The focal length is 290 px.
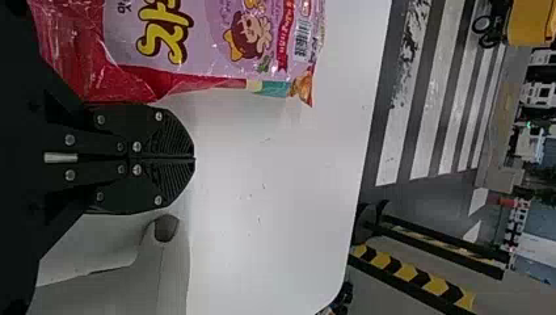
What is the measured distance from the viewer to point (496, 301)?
5.619ft

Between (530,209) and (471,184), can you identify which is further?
(530,209)

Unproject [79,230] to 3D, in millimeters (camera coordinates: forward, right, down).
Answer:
(190, -137, 50)

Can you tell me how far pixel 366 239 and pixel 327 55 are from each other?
2139 mm

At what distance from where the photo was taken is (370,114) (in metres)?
0.441

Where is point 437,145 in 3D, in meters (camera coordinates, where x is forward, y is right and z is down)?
(3.197, 1.746, -0.127)

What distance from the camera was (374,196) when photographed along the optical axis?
7.508 feet

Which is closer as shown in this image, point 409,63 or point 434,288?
point 434,288

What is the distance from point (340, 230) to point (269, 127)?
23.3 centimetres

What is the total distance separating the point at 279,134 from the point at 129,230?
0.167 m

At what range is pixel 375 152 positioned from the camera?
2.159m

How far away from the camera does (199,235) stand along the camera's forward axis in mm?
258

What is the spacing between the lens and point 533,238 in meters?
10.752

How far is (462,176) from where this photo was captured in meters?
4.429

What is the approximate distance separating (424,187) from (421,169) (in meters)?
0.304

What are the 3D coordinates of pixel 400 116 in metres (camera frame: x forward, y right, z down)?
(2.339, 0.972, -0.331)

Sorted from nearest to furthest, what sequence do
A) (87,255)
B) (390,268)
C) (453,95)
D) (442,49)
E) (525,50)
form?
(87,255), (390,268), (442,49), (453,95), (525,50)

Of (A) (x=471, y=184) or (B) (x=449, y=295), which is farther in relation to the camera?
(A) (x=471, y=184)

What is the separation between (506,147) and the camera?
21.160 feet

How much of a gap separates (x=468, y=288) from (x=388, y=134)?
1.165 m

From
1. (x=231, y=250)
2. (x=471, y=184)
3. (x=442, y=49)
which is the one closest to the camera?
(x=231, y=250)

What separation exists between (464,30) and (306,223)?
3.685m

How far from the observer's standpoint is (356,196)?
458 mm
